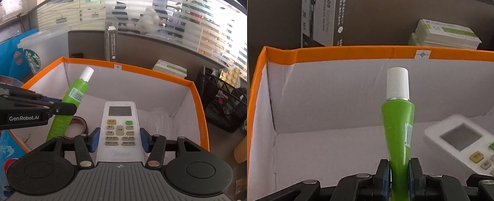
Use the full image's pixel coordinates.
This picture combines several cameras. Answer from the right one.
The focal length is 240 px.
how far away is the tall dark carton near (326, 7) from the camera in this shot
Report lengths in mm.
Approx. 298 mm
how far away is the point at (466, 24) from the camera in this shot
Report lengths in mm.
Approx. 386 mm
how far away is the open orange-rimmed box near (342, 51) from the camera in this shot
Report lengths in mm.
Approx. 199 mm
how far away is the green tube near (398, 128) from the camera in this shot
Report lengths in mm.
Approx. 139 mm
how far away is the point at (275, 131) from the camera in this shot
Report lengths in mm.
Approx. 245 mm
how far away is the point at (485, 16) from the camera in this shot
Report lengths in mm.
Approx. 376 mm
